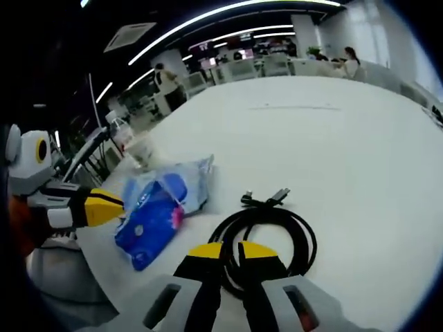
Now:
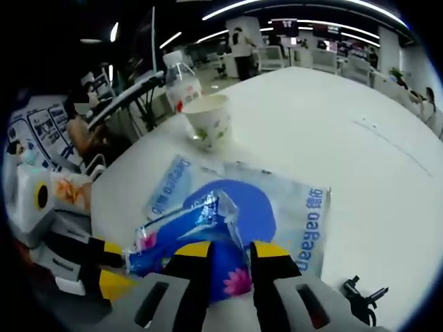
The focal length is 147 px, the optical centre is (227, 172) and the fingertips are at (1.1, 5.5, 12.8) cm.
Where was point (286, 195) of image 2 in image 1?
[189, 169]
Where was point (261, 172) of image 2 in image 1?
[175, 165]
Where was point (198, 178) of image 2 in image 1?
[143, 184]
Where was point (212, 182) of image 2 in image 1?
[150, 181]
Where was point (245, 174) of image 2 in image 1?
[167, 170]
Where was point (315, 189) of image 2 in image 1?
[205, 159]
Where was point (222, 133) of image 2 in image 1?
[151, 153]
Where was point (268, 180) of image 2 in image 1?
[179, 167]
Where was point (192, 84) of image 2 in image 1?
[126, 130]
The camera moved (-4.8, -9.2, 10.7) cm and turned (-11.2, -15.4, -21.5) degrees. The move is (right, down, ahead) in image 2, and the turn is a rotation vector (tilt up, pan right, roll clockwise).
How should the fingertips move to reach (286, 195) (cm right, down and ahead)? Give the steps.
Same point in image 1: (189, 169)
Lens distortion: small
Without the rotation = (189, 169) rotated by (11.2, 15.4, 21.5) degrees = (237, 134)
Shift in y = 134 − 195 = -61 px
Pixels from centre = 134 − 172 = -38 px
Depth = (focal length × move down − pixels from centre × move ahead) / shift = (147 × (-9.2) − (-38) × 10.7) / (-61) = (-1352.4 − (-406.6)) / (-61) = -945.8 / (-61) = 15.5 cm
Right of the camera ≈ 6.5 cm
Down from the camera ≈ 2.6 cm
Offset = (right, down, depth) − fingertips = (6.5, 2.6, 15.5) − (1.1, 5.5, 12.8) = (5.4, -2.9, 2.7) cm
If I closed now, would that point be between the fingertips? no
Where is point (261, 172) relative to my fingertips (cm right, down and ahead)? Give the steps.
Same point in image 1: (175, 165)
Lens distortion: small
Without the rotation = (175, 165) rotated by (11.2, 15.4, 21.5) degrees = (226, 126)
Shift in y = 126 − 172 = -46 px
Pixels from centre = 126 − 172 = -46 px
Depth = (focal length × move down − pixels from centre × move ahead) / shift = (147 × (-9.2) − (-46) × 10.7) / (-46) = (-1352.4 − (-492.2)) / (-46) = -860.2 / (-46) = 18.7 cm
Right of the camera = (x − centre x) × depth / focal length = (261 − 227) × 18.7 / 147 = 4.3 cm
Down from the camera = (y − centre y) × depth / focal length = (172 − 172) × 18.7 / 147 = 0.0 cm
Offset = (right, down, depth) − fingertips = (4.3, 0.0, 18.7) − (1.1, 5.5, 12.8) = (3.2, -5.5, 5.9) cm
If I closed now, would that point be between the fingertips? no
